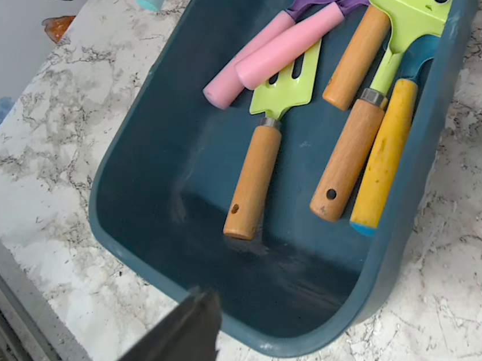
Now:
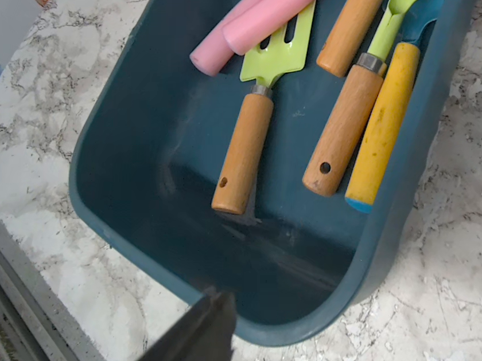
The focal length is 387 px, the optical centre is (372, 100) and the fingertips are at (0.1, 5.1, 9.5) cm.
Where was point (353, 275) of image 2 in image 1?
[358, 294]
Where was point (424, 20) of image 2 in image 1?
[421, 59]
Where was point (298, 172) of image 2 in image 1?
[306, 199]
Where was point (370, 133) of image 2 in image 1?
[373, 162]
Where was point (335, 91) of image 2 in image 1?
[340, 123]
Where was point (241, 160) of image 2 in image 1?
[252, 188]
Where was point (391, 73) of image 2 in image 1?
[392, 106]
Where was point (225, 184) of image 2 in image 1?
[236, 210]
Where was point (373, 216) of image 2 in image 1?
[377, 238]
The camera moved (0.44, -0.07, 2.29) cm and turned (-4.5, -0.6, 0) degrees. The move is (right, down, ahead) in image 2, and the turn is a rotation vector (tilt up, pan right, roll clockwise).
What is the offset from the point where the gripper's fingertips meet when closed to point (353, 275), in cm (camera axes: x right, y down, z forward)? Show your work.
Match in image 1: (358, 294)
Lens distortion: small, but non-square pixels can throw off triangulation
Depth ≈ 15.6 cm
Right of the camera ≈ -0.8 cm
Down from the camera ≈ 6.6 cm
From the fingertips = (right, down, depth) - fingertips = (-0.8, 6.6, 15.6) - (0.1, 5.1, 9.5) = (-0.9, 1.5, 6.1) cm
If I closed now, would that point be between the fingertips? no
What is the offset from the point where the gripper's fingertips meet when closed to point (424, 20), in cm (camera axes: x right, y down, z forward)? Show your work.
Match in image 1: (421, 59)
Lens distortion: small
Corrected for the turn = (421, 59) rotated by (4.5, 0.6, 0) degrees = (426, 28)
Parallax in y = 28 - 20 = 8 px, too small to triangulate
Depth ≈ 25.7 cm
Right of the camera ≈ 3.5 cm
Down from the camera ≈ -5.0 cm
From the fingertips = (right, down, depth) - fingertips = (3.5, -5.0, 25.7) - (0.1, 5.1, 9.5) = (3.4, -10.1, 16.2) cm
If I closed now, would that point be between the fingertips? no
